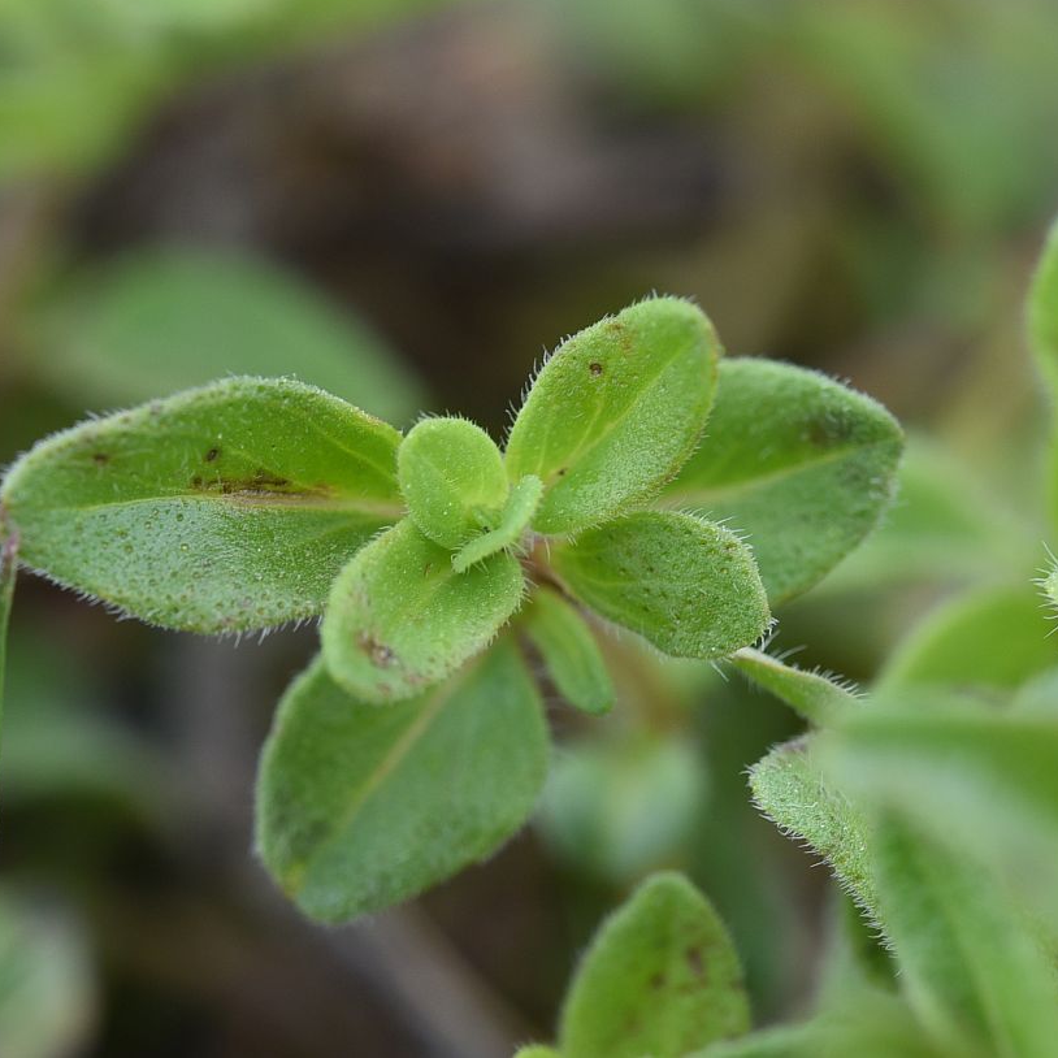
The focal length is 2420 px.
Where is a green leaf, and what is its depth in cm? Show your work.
Location: (208, 503)
Endpoints: (3, 524), (394, 480)
Apparent size = sqrt((394 - 3)^2 + (524 - 480)^2) = 393 px
Actual size: about 1.1 cm
Depth = focal length * actual size / apparent size = 2420 * 1.1 / 393 = 6.8 cm
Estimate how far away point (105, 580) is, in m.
0.064
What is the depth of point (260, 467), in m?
0.065
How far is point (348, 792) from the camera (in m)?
0.069
